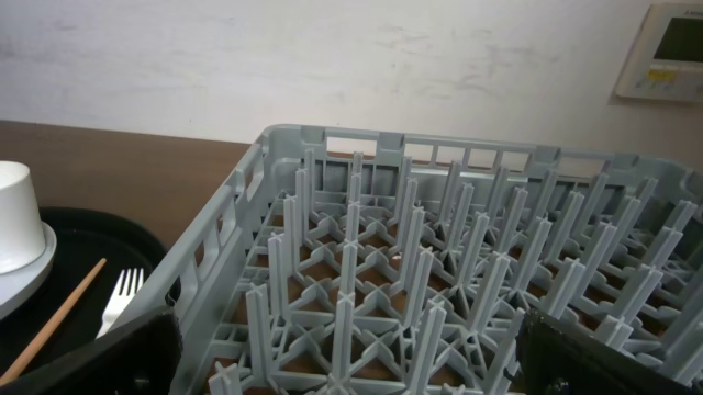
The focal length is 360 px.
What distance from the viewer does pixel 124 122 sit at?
2.119 ft

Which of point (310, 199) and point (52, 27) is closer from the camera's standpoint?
point (310, 199)

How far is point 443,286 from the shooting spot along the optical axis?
337mm

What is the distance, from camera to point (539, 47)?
52.5 cm

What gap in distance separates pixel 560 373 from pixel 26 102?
34.54 inches

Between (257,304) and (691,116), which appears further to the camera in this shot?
(691,116)

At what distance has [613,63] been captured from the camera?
0.53 meters

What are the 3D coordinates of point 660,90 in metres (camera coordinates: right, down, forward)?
(0.471, -0.160, 0.533)

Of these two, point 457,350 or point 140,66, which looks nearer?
point 457,350

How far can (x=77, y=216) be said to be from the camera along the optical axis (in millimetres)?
386

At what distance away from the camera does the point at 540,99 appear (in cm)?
56.0

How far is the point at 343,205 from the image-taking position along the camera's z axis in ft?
1.44

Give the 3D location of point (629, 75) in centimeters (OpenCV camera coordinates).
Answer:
(42.0, -18.1, 52.6)

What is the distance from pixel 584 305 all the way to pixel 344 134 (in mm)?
303

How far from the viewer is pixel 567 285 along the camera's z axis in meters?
0.28

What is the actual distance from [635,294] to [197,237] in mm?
330

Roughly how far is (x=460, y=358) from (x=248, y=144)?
50.5 centimetres
